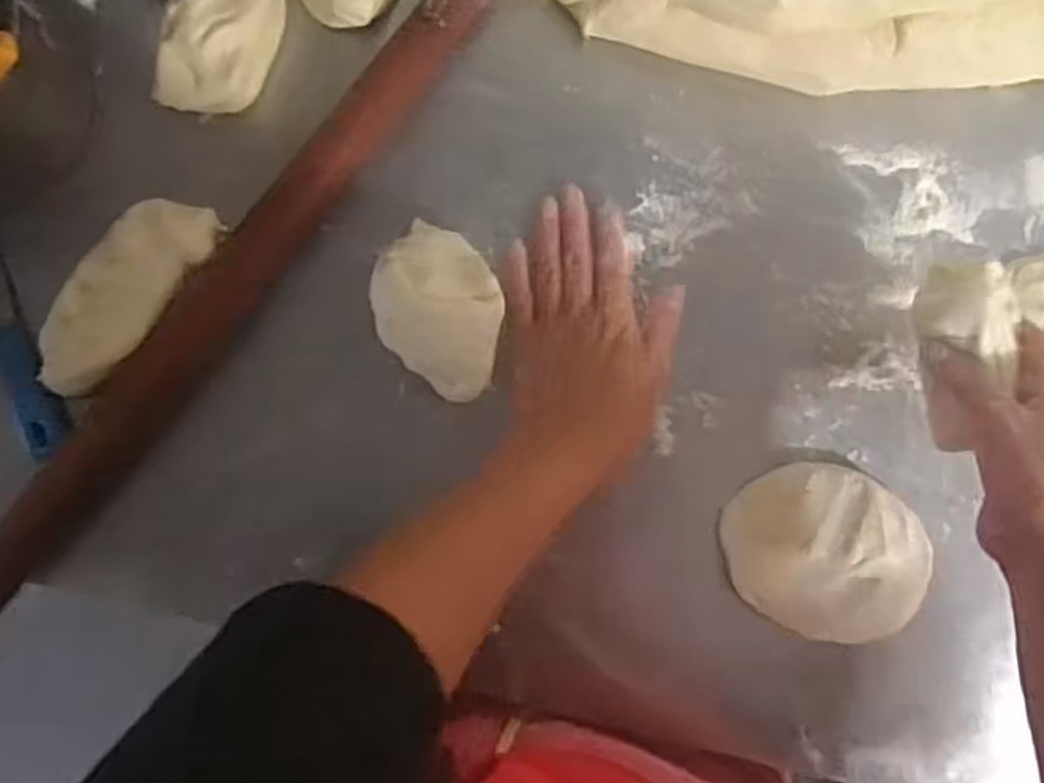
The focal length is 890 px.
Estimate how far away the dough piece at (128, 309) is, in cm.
48.9
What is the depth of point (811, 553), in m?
0.511
